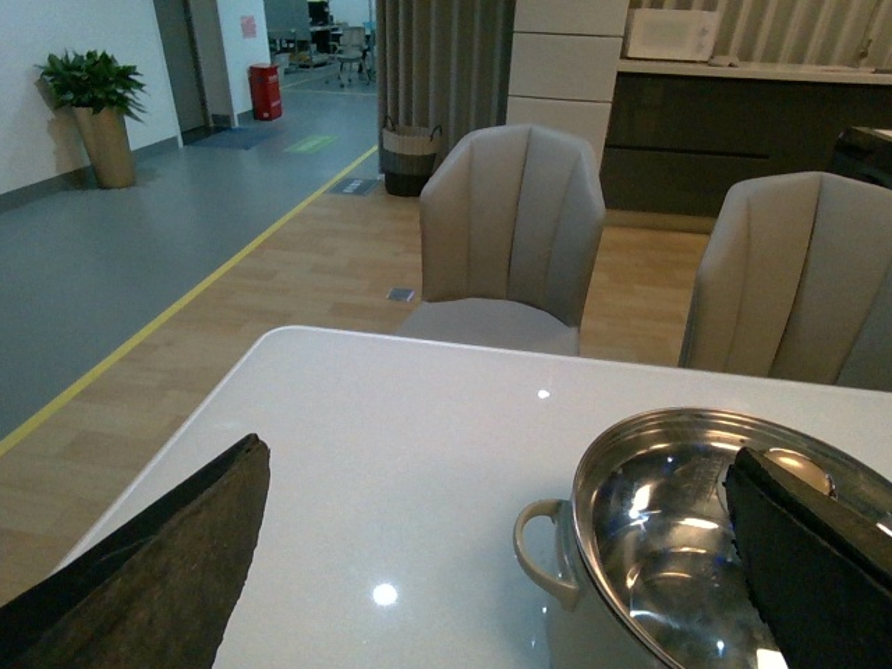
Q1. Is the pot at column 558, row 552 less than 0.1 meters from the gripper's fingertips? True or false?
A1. false

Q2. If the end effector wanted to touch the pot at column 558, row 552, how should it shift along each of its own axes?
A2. right 0.066 meters; down 0.234 meters; forward 0.171 meters

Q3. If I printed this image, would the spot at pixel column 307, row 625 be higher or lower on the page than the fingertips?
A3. lower

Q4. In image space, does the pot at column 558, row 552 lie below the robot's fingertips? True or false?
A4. true

